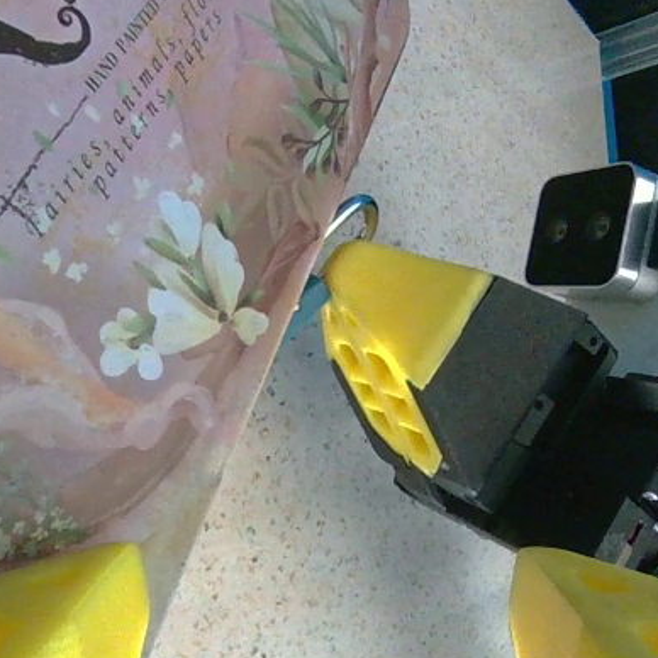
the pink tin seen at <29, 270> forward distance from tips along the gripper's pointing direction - 2 centimetres
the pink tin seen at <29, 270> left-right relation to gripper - Left
